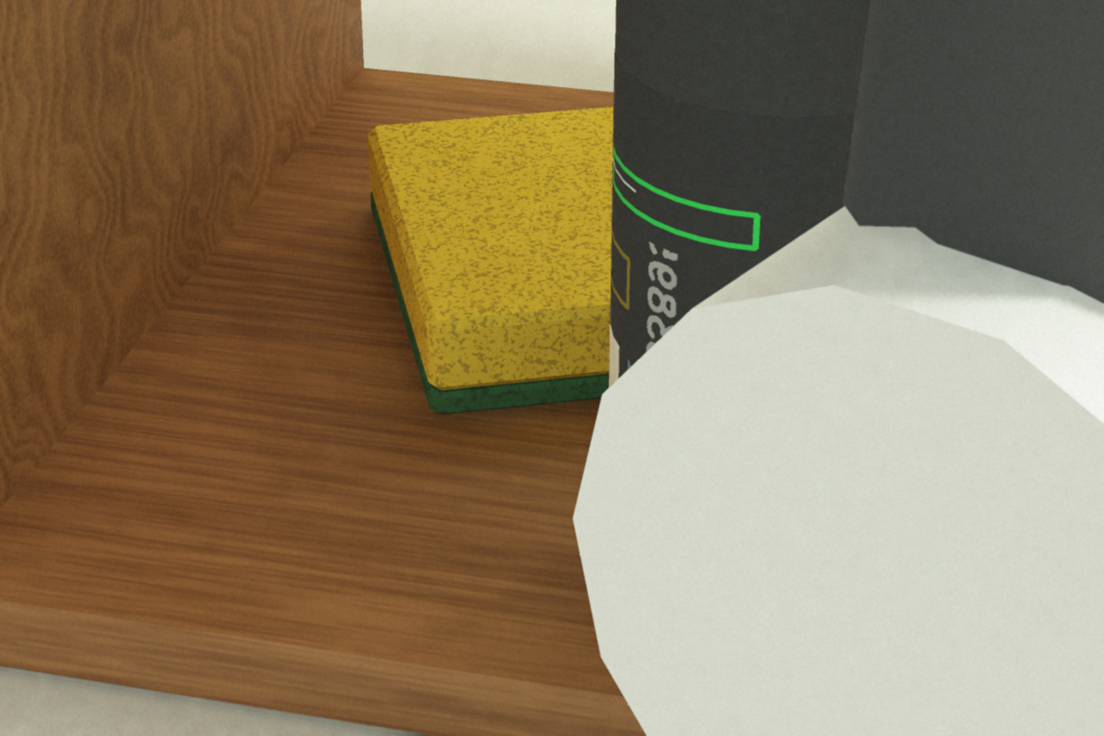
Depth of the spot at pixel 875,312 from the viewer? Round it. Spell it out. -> nine inches
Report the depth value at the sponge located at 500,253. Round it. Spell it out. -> twenty-one inches
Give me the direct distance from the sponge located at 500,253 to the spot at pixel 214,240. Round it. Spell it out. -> four inches
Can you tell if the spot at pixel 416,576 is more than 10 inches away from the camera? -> yes
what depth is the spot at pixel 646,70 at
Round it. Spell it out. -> fifteen inches
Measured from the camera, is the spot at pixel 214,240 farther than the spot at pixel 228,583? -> yes
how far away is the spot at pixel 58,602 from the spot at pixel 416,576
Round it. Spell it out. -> three inches
